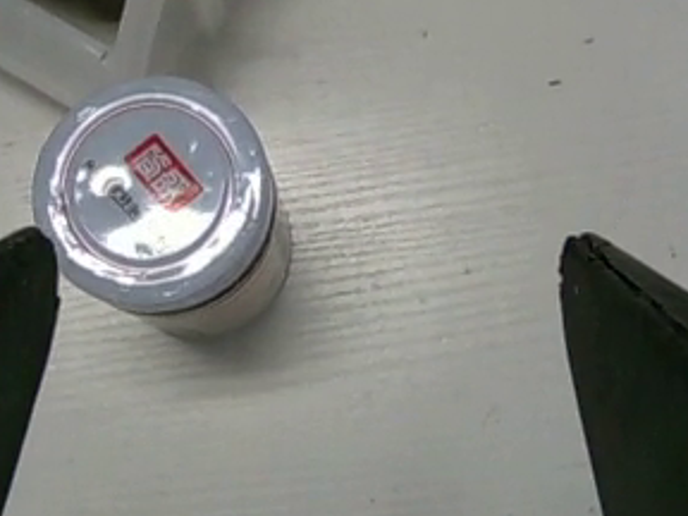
For point 185,89 versus point 345,151, the deeper object is point 345,151.
For point 168,170 versus point 629,199, the deeper object is point 629,199.
The distance between the camera and point 34,156 comes out to 34 centimetres.
The 3D distance between point 345,151 and point 629,199 comes to 10 centimetres.
From the viewpoint of this photo, point 342,115 is 34 centimetres away.
The depth of point 435,84 is 34 centimetres.
